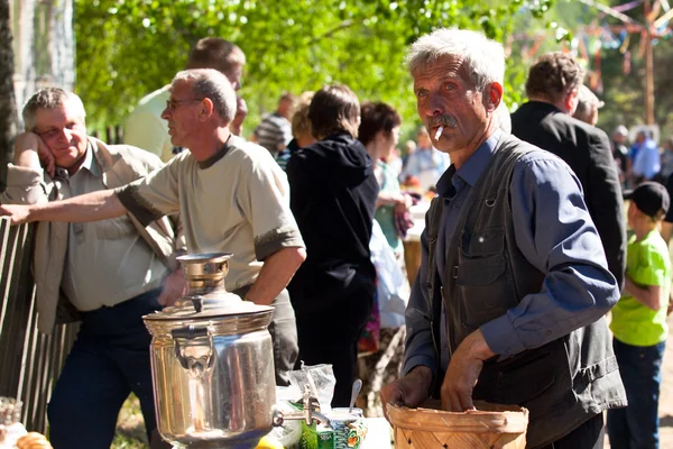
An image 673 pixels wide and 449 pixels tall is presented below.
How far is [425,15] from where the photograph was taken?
13850 mm

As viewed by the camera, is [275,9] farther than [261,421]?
Yes

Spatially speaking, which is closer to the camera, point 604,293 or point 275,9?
point 604,293

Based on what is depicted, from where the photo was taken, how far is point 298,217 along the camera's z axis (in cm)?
840

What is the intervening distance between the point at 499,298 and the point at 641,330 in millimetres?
4582

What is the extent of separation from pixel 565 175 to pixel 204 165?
239 centimetres

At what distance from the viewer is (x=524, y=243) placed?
4.17m

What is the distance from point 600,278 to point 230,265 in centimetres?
254

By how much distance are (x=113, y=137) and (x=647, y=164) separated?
997 inches

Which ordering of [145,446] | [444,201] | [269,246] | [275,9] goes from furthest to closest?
[275,9]
[145,446]
[269,246]
[444,201]

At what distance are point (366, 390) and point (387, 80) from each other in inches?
755

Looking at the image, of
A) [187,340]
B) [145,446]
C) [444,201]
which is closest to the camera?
[187,340]

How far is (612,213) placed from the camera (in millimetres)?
7988

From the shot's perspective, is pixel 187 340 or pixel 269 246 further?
pixel 269 246

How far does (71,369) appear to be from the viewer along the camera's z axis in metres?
6.96

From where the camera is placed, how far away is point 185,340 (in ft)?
12.7

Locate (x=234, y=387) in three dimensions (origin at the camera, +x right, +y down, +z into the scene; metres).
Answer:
(-0.25, 0.39, 3.96)

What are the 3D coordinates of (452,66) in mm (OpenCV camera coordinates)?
(314, -426, 4421)

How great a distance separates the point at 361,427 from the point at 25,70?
63.9 ft

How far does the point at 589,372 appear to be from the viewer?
4373mm

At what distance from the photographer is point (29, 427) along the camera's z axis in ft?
27.1

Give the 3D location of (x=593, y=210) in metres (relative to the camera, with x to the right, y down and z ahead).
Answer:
(1.26, -0.07, 8.03)

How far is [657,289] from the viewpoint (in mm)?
8751
